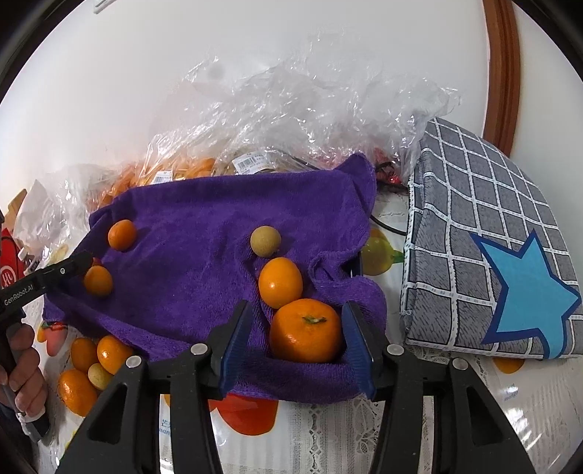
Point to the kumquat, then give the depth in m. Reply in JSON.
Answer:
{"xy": [280, 282], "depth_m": 0.148}

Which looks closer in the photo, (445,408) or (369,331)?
(445,408)

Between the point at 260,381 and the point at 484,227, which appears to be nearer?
the point at 260,381

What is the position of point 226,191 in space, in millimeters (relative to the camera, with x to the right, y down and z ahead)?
(-80, -56, 269)

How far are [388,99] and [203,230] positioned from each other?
24.9cm

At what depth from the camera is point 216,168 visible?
304 mm

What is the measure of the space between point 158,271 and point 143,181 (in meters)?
0.235

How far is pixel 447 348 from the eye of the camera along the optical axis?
0.356 ft

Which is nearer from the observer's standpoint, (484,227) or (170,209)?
(484,227)

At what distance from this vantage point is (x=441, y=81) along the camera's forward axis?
0.286 m

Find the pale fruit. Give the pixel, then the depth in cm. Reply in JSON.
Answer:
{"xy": [265, 240], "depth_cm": 19.0}

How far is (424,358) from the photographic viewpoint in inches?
4.60

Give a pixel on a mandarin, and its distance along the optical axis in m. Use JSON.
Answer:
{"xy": [305, 331], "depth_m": 0.109}

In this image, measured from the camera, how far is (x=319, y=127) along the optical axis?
0.915ft

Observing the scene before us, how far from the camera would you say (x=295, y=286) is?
147mm

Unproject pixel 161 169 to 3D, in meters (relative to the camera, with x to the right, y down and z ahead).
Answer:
(-0.224, -0.119, 0.335)

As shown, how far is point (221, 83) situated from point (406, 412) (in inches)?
17.19

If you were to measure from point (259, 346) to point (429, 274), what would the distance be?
0.131m

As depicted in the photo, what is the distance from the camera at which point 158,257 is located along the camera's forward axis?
0.700 feet

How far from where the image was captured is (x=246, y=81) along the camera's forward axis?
1.011 ft

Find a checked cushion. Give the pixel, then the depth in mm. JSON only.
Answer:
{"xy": [488, 237], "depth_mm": 162}
